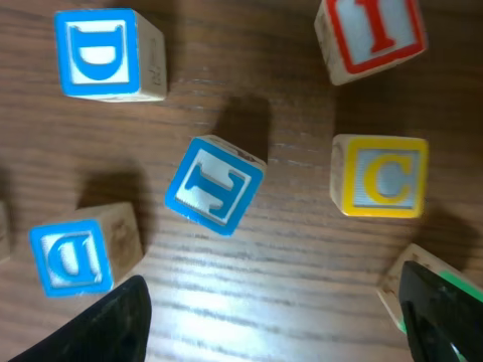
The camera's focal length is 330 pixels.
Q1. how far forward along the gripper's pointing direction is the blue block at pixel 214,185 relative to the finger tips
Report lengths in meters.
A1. 0.040 meters.

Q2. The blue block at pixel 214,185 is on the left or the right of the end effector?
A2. Left.

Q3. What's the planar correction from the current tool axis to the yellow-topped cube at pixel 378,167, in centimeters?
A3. Right by 4.2 centimeters, then up by 2.5 centimeters.

